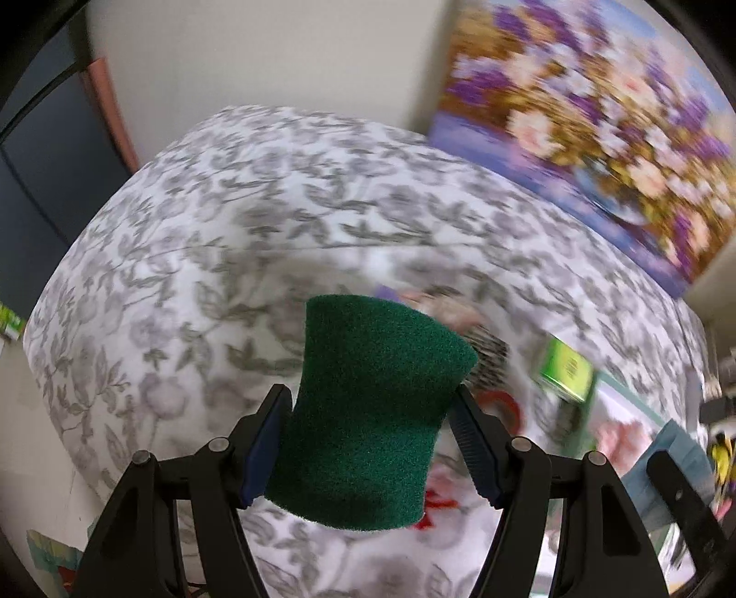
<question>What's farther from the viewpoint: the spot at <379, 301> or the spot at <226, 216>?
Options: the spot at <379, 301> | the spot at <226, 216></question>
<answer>the spot at <226, 216></answer>
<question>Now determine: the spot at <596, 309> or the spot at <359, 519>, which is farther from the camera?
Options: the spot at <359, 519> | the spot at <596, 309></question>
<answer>the spot at <596, 309></answer>
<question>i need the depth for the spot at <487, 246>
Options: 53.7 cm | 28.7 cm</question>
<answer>28.7 cm</answer>
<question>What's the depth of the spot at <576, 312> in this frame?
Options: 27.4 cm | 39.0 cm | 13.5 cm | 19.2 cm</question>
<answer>27.4 cm</answer>
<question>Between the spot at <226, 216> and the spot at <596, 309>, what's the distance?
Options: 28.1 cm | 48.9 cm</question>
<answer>48.9 cm</answer>
